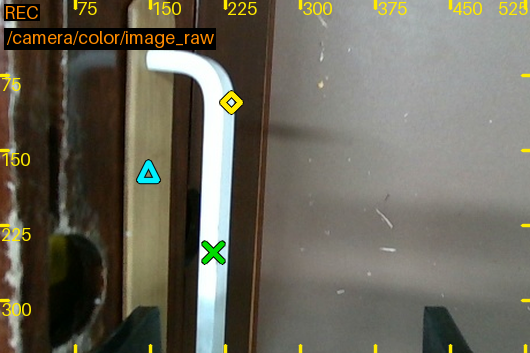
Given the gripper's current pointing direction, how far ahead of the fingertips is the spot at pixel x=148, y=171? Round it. 1 cm.
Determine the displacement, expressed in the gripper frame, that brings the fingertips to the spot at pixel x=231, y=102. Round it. 2 cm left, 8 cm up, 1 cm forward.
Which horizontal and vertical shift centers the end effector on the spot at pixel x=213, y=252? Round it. 3 cm left, 3 cm up.
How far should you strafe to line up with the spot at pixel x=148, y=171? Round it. 6 cm left.
